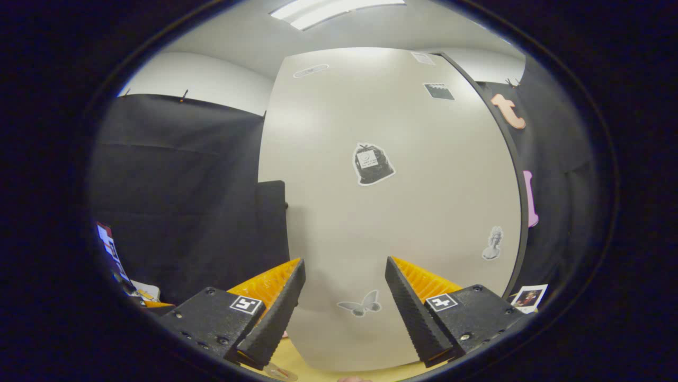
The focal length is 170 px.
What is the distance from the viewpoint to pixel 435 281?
0.291 feet

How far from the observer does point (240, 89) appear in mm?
1222

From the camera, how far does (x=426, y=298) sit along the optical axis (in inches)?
2.93

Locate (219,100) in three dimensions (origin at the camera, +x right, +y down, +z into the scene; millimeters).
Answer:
(-1276, -1129, 1142)

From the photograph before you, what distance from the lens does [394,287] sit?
0.116m

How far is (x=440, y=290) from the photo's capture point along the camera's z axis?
0.077 m

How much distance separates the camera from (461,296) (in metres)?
0.059

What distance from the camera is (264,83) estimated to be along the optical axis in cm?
125.3

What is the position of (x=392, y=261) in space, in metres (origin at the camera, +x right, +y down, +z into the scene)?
(0.046, 0.068, 0.137)

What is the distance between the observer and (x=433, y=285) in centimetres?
8.5

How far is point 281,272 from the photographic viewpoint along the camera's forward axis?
0.387 ft
